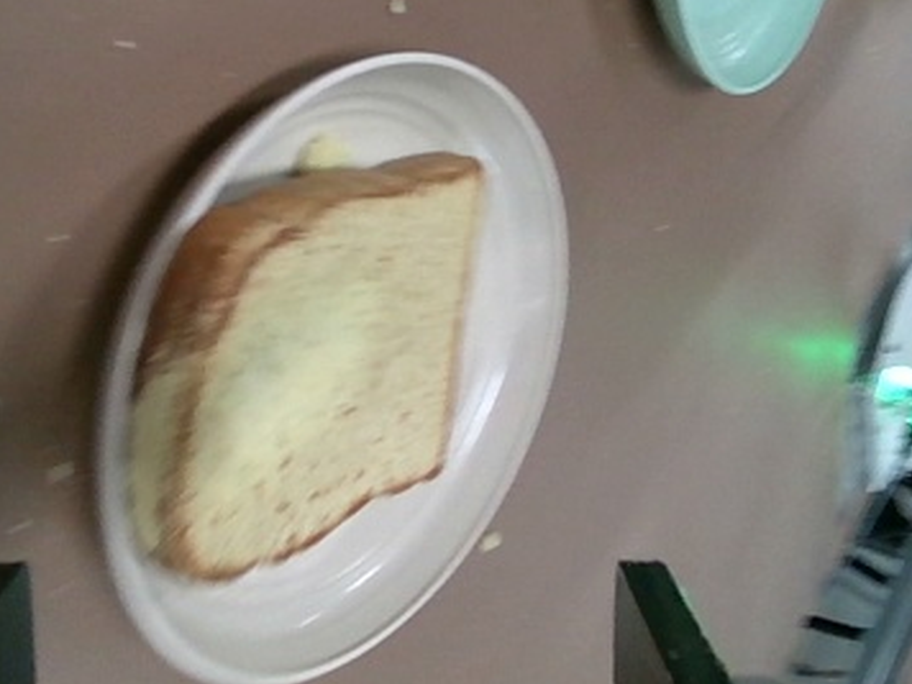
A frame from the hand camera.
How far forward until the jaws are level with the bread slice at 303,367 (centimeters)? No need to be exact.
Close to 12 cm.
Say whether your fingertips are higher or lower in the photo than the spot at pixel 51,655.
In the photo, the fingertips appear higher than the spot at pixel 51,655.
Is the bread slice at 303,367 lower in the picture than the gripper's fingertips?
No.
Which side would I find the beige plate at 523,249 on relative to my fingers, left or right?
The beige plate at 523,249? right.
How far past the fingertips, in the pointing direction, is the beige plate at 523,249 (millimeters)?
223 mm or so.
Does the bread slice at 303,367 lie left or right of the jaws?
I'd say left.
